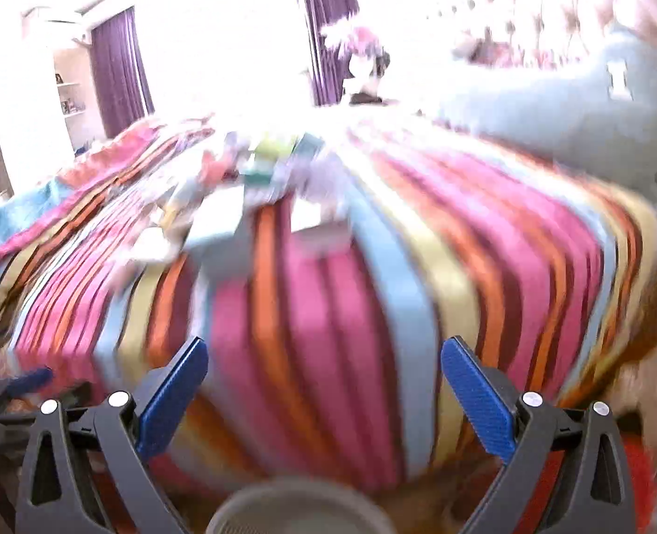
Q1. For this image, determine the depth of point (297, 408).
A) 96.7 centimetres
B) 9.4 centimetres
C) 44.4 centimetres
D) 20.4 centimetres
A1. D

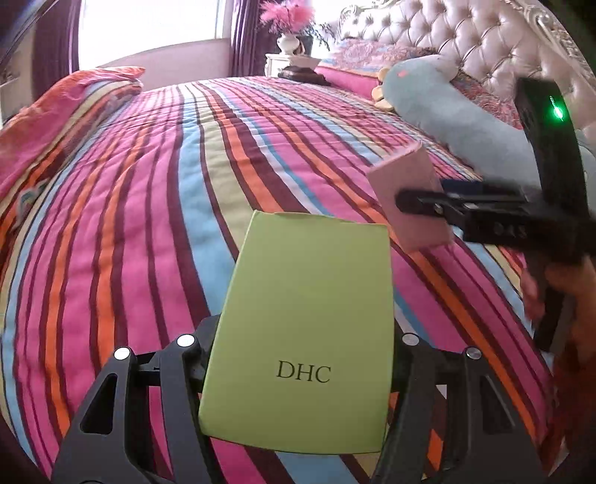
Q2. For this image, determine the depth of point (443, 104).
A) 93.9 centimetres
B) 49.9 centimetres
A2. B

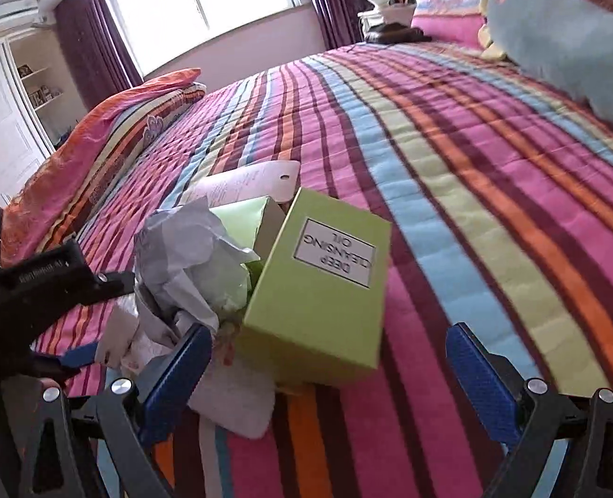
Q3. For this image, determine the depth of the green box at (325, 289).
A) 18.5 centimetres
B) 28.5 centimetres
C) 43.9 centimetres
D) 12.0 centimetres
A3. D

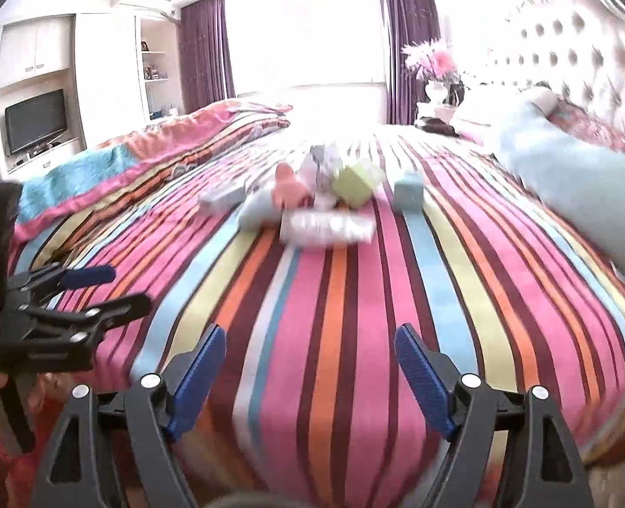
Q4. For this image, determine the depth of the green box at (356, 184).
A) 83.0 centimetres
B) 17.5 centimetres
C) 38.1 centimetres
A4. C

